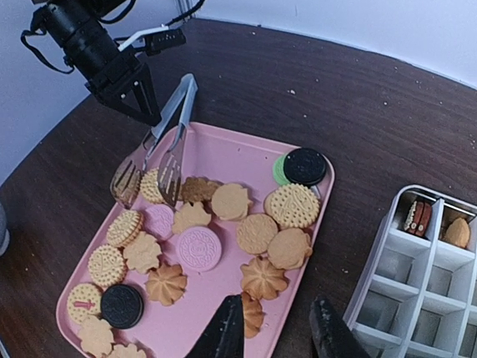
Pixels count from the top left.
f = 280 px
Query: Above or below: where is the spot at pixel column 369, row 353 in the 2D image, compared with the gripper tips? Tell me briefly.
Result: In the 2D image, the spot at pixel column 369, row 353 is below the gripper tips.
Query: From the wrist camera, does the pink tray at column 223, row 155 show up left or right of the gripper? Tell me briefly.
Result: The pink tray? left.
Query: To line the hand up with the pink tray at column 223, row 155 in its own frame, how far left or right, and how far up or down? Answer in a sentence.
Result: Move the gripper 2.4 in left and 1.9 in down.
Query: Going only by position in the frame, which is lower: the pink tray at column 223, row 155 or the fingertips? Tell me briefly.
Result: In the frame, the fingertips appear lower than the pink tray at column 223, row 155.
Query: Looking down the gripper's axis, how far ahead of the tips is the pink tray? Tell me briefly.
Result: Around 9.8 in to go.
